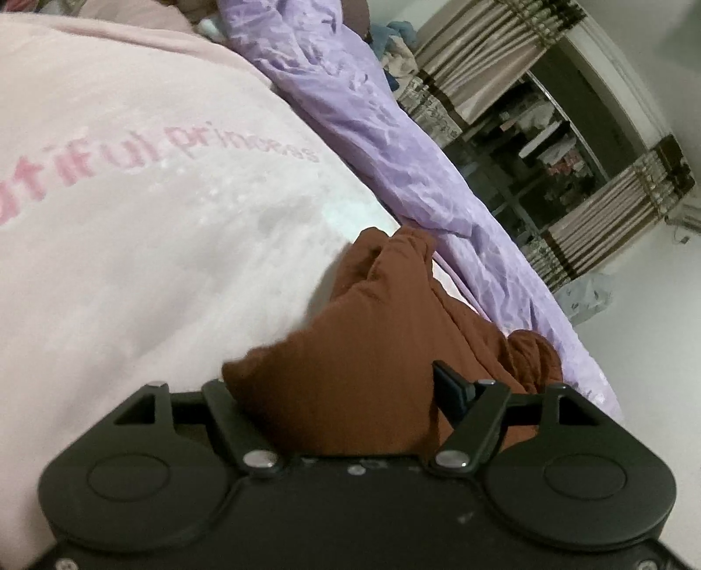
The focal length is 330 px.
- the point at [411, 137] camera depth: 66cm
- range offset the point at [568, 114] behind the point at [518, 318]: 171cm
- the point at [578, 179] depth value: 254cm
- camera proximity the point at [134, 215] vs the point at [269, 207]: The point at [134, 215]
